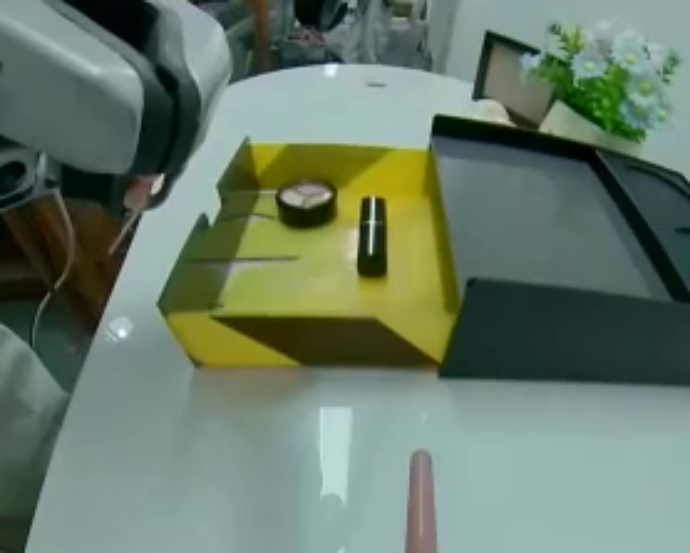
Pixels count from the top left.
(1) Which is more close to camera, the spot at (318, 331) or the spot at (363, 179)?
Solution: spot at (318, 331)
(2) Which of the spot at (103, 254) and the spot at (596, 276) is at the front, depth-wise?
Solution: spot at (596, 276)
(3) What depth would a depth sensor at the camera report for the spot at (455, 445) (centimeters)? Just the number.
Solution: 18.4
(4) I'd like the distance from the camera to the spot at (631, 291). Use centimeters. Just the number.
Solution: 18.7
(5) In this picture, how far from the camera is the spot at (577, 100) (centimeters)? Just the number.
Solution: 36.9
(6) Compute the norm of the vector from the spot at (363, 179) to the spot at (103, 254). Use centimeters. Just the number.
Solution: 115.9
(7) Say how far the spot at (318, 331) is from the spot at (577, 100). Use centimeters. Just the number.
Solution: 38.5
